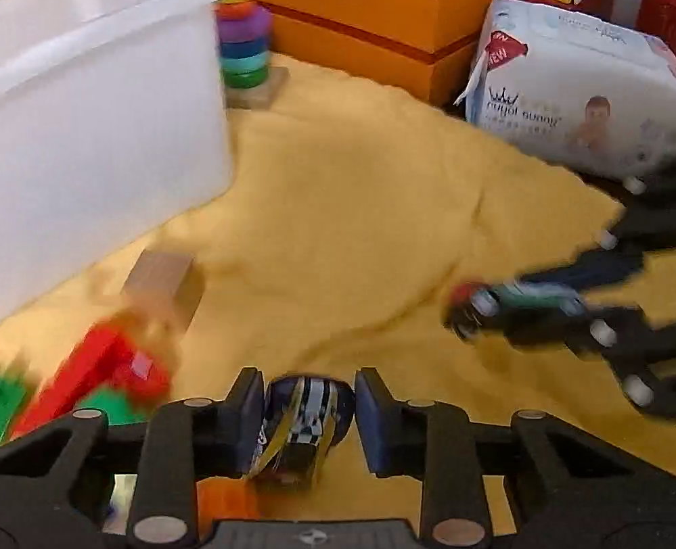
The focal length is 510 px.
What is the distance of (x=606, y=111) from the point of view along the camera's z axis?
0.29 metres

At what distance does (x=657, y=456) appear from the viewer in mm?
193

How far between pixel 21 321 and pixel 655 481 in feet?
0.96

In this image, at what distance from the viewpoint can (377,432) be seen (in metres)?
0.11

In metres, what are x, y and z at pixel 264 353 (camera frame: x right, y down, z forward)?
(-0.035, 0.038, 0.239)

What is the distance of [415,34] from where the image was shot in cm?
34.4

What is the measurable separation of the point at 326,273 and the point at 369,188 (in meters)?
0.07

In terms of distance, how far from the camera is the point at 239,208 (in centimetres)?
30.6

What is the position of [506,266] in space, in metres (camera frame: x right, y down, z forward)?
(0.091, -0.004, 0.264)

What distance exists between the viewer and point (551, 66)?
0.947 ft

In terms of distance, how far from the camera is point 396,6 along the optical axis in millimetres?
339

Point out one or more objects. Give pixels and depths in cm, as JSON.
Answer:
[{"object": "diaper pack", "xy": [580, 91], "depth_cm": 29.1}, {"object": "dark blue toy car", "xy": [305, 425], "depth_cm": 14.5}, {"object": "wooden block", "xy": [167, 284], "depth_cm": 23.7}, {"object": "white plastic bin", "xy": [36, 110], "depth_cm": 19.3}, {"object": "orange box", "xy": [376, 2], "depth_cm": 34.8}]

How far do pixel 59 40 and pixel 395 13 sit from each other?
254 mm

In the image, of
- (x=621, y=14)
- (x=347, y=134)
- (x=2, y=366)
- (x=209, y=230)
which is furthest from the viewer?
(x=621, y=14)

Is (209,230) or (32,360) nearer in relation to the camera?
(32,360)

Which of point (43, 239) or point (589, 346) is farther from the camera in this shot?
point (43, 239)

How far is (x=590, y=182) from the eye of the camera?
32.7 centimetres

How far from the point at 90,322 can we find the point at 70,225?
5.5 cm
